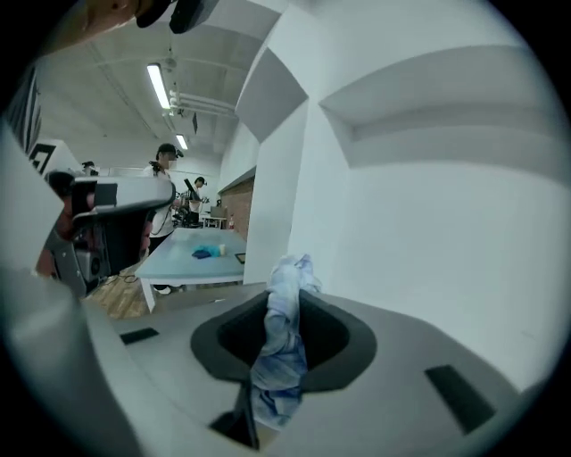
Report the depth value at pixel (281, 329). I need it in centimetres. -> 7.9cm.
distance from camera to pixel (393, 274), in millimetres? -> 184mm.
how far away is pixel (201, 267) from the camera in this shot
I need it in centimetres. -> 58.8cm.
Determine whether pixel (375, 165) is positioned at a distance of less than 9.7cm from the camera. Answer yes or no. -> No.
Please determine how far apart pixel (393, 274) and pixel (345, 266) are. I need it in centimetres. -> 9.8cm.
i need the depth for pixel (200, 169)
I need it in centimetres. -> 300.4cm.
